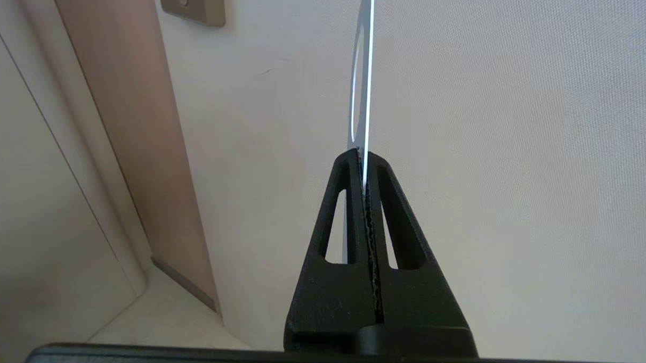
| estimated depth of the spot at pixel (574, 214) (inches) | 10.1 |
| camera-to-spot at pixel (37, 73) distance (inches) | 23.4 |
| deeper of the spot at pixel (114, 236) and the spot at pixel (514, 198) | spot at pixel (114, 236) |
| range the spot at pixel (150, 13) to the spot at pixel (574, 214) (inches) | 20.4 |
